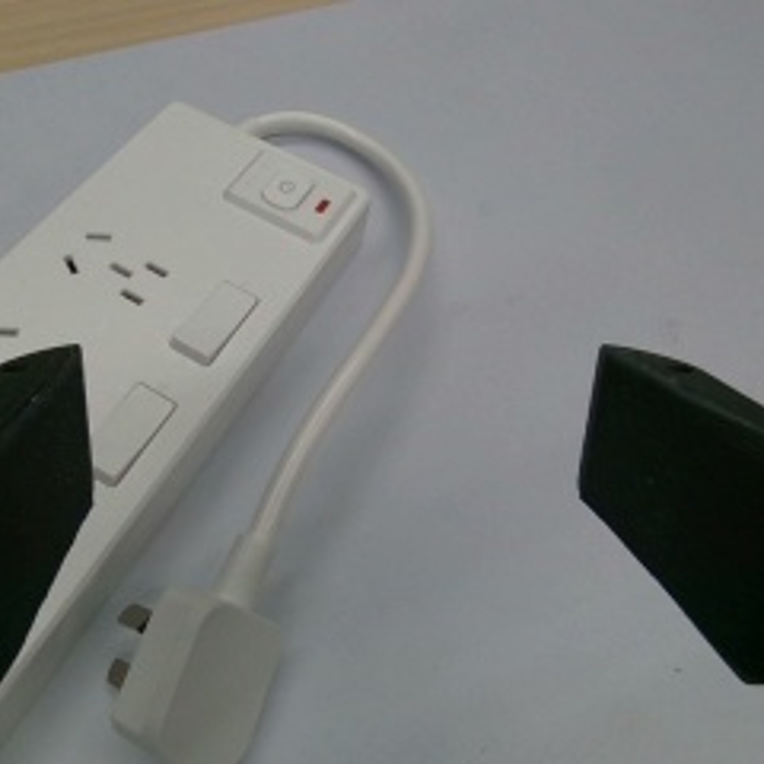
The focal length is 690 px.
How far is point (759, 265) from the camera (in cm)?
27.0
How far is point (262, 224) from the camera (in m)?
0.231
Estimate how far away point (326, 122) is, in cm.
28.1
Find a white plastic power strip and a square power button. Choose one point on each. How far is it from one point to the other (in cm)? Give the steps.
White plastic power strip: at (173, 272), depth ~ 21.8 cm
Square power button: at (300, 198), depth ~ 23.4 cm
Offset in the image plane ~ 4.9 cm
Depth offset = 23.4 - 21.8 = 1.6 cm
Straight-line distance = sqrt(offset in the image plane**2 + depth offset**2) = sqrt(4.9**2 + 1.6**2) = 5.2 cm
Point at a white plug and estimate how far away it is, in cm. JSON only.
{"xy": [195, 679], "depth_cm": 15.3}
